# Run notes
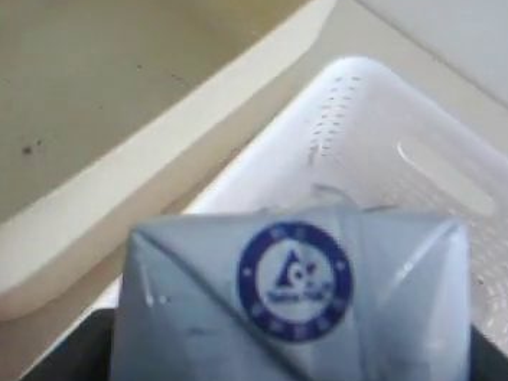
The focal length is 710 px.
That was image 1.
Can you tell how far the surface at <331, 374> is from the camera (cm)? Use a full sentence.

Seen from the camera, the surface at <331, 374> lies at a depth of 8.7 cm.

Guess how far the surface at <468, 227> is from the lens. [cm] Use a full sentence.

The surface at <468, 227> lies at roughly 34.3 cm from the camera.

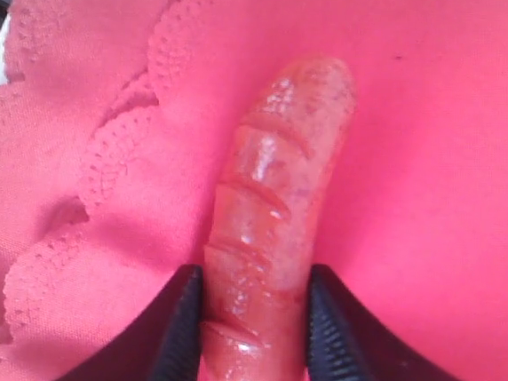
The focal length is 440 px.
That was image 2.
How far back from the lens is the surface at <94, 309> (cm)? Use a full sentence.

The range from the camera to the surface at <94, 309> is 12.1 cm.

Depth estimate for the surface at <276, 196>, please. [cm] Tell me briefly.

The camera depth at the surface at <276, 196> is 10.2 cm.

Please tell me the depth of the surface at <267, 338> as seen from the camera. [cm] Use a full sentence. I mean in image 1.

Along the camera's viewing axis, the surface at <267, 338> is 8.8 cm out.

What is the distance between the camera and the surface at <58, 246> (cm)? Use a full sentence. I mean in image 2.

The estimated depth of the surface at <58, 246> from the camera is 12.0 cm.

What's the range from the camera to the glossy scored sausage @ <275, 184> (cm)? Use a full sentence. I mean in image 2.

Relative to the camera, the glossy scored sausage @ <275, 184> sits at a depth of 10.3 cm.

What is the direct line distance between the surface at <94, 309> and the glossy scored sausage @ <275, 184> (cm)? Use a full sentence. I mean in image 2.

The Euclidean distance from the surface at <94, 309> to the glossy scored sausage @ <275, 184> measures 6.2 cm.

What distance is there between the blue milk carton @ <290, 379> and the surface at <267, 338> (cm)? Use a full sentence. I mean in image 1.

distance from the blue milk carton @ <290, 379> to the surface at <267, 338> is roughly 0.7 cm

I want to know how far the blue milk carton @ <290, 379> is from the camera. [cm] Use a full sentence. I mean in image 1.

Measured from the camera, the blue milk carton @ <290, 379> is 9.0 cm away.

